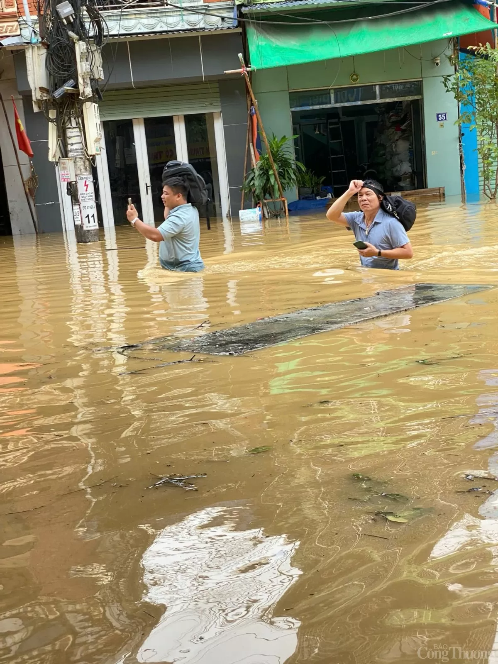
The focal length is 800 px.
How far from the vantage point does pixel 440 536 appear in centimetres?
215

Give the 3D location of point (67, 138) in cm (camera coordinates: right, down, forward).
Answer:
(-322, -344, 1421)

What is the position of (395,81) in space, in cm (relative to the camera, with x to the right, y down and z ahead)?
(392, -669, 2141)

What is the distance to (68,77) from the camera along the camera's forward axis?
13.8m

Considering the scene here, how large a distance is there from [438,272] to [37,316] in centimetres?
391

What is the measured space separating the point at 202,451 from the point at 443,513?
1.07 meters

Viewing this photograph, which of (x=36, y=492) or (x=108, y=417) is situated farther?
(x=108, y=417)

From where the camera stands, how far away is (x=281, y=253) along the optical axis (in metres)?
10.6

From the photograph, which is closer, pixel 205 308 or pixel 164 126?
pixel 205 308

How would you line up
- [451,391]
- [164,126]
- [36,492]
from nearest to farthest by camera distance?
[36,492] < [451,391] < [164,126]

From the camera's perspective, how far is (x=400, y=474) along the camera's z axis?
2619 millimetres

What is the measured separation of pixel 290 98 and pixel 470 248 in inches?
511

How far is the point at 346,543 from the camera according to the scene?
2162 mm

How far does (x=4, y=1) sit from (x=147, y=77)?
3.79m

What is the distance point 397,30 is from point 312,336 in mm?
15941

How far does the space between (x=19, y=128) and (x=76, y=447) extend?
18.1 metres

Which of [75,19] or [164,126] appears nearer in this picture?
[75,19]

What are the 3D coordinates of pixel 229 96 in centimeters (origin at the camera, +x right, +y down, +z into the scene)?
(-50, -600, 2036)

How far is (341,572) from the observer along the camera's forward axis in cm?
200

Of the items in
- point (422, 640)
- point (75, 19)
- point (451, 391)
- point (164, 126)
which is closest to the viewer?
point (422, 640)

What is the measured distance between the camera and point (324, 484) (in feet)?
8.54

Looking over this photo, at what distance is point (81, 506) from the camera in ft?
8.51

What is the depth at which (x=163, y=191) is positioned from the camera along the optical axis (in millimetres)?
8039
